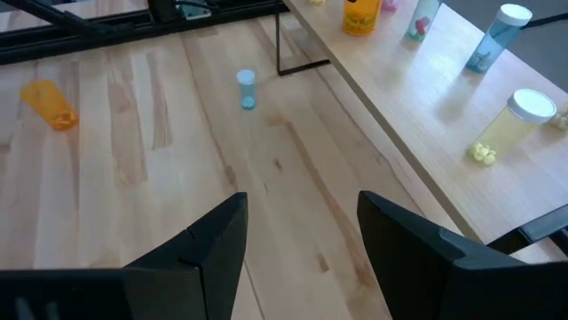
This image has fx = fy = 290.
Prompt: Work out how far the yellowish bottle located at (520, 120) is from the camera's viewpoint. Report lengths in inches. A rough figure will do.
Response: 8

Prompt: Estimate the distance between the camera and the orange bottle located at (49, 105). Report lengths in inches. A rough figure will do.
Response: 16

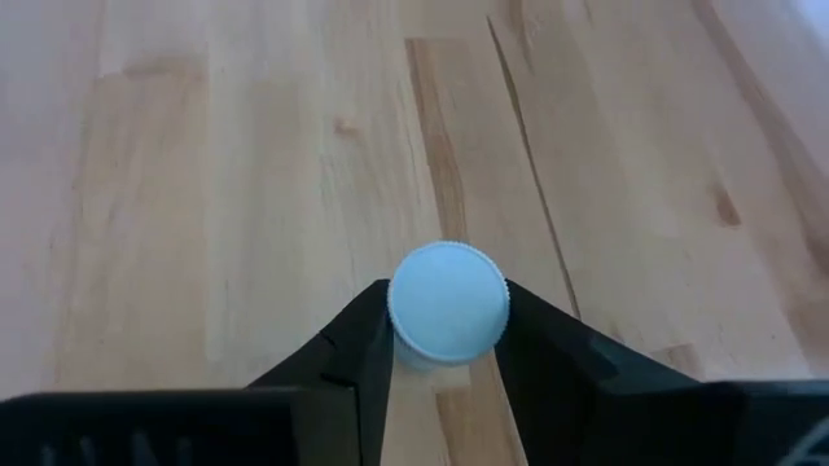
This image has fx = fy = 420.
Prompt: Work out how far the bluish-white cap is from the camera's viewpoint. Report lengths in inches. A rough figure will do.
Response: 3

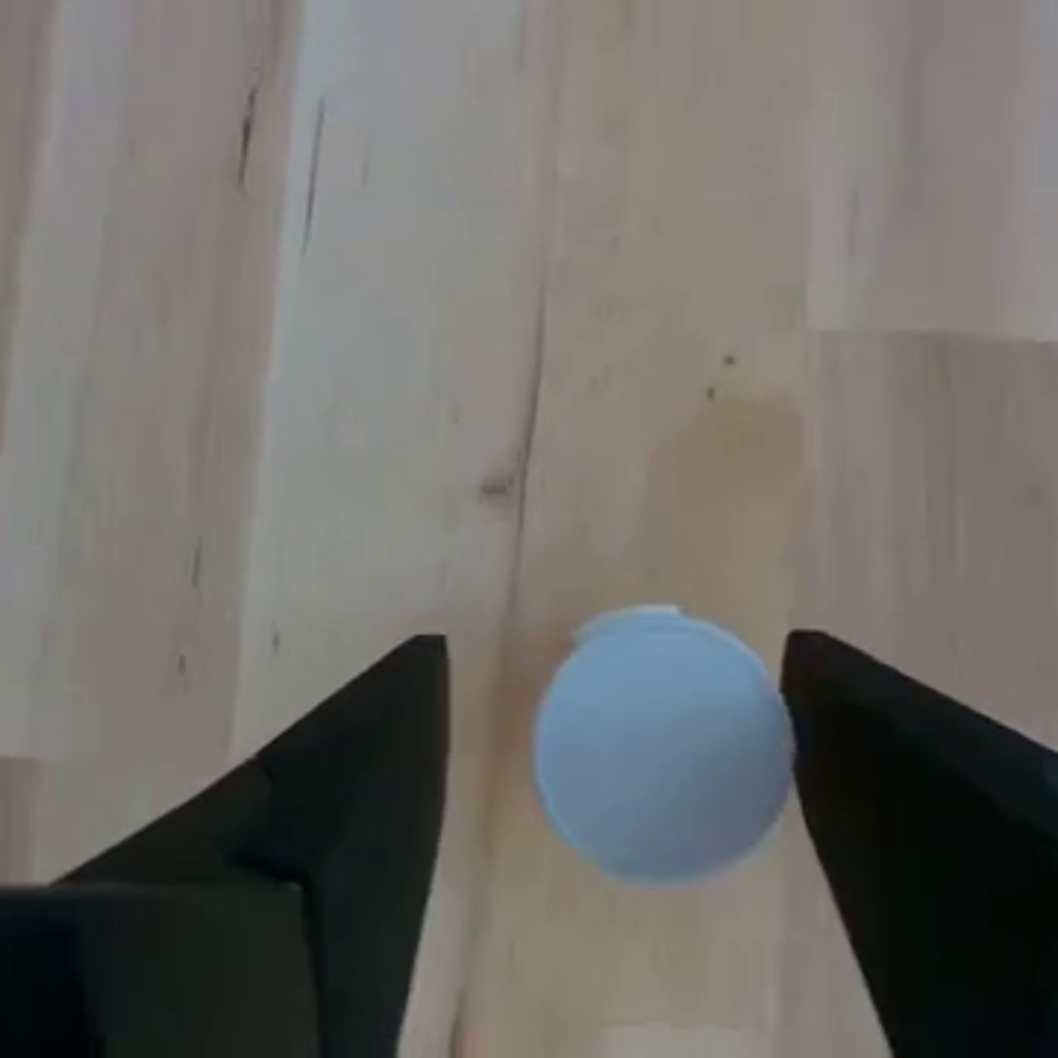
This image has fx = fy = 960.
Prompt: Work out how far the round white cap is from the camera's viewpoint. Report lengths in inches. A rough figure will do.
Response: 4

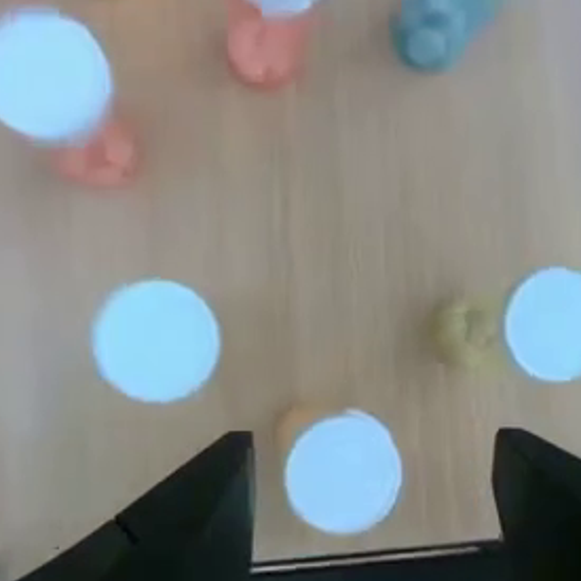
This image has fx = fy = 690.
Prompt: Work out how far the white-capped bottle is from the camera's viewpoint. Report lengths in inches. A rough figure will do.
Response: 6

